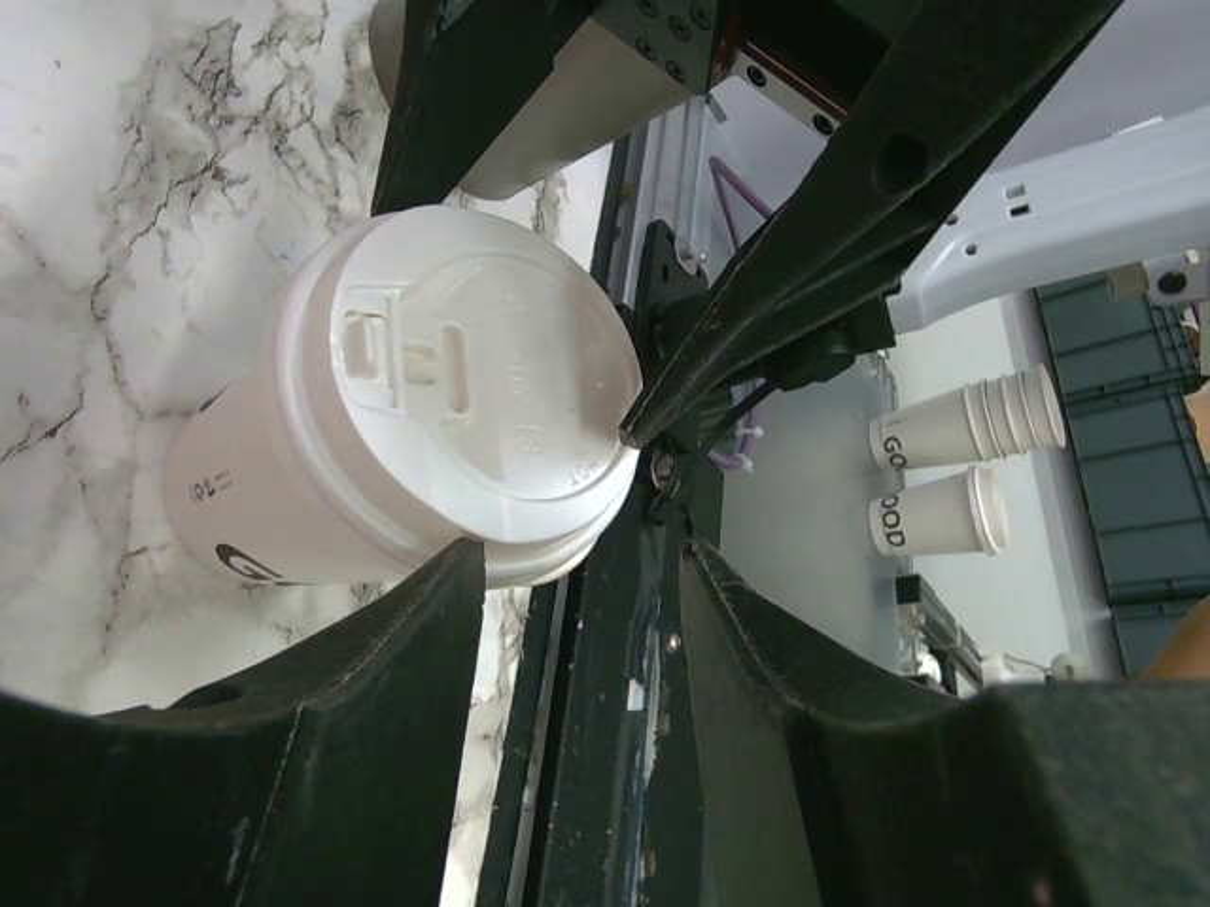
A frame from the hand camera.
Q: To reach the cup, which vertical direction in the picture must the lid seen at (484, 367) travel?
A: down
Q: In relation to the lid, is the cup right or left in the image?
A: right
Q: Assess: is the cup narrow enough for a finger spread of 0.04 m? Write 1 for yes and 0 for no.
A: 0
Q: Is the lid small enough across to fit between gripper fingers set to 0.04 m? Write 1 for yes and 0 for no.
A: 0
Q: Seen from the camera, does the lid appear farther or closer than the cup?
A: closer
